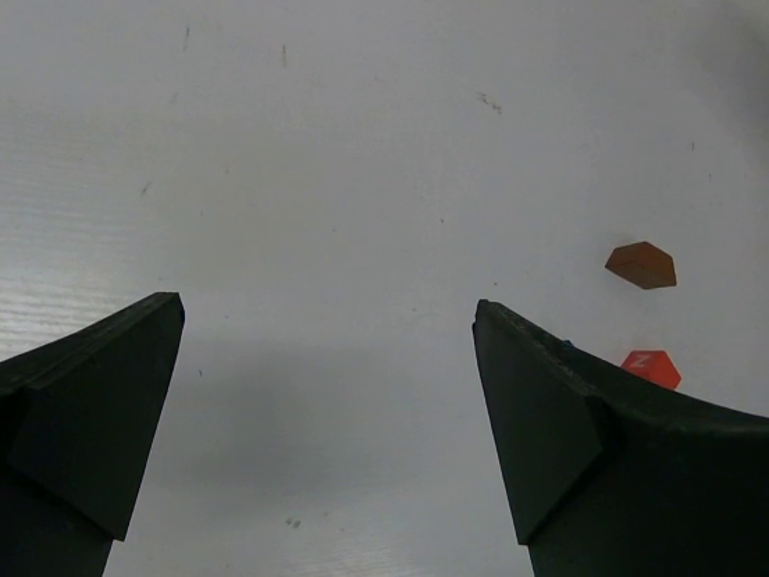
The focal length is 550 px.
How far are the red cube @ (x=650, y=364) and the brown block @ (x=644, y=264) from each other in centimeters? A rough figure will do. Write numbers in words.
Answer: eight centimetres
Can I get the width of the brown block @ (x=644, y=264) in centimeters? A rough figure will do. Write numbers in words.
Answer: four centimetres
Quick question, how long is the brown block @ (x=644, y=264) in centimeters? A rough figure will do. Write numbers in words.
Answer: five centimetres
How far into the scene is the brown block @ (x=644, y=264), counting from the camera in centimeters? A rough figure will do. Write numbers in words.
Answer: forty-four centimetres
